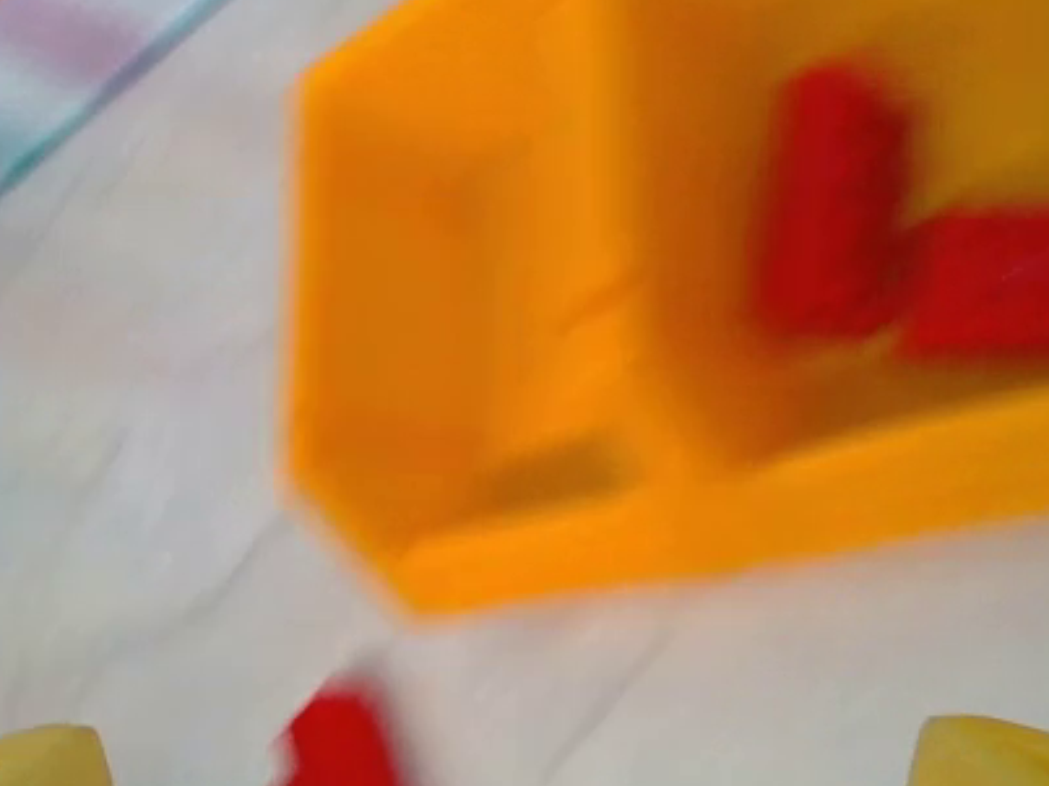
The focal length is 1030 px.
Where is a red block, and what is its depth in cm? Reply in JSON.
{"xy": [1013, 282], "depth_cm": 21.9}
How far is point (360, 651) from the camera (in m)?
0.382
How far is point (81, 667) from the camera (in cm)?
53.6
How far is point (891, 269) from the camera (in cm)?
24.9
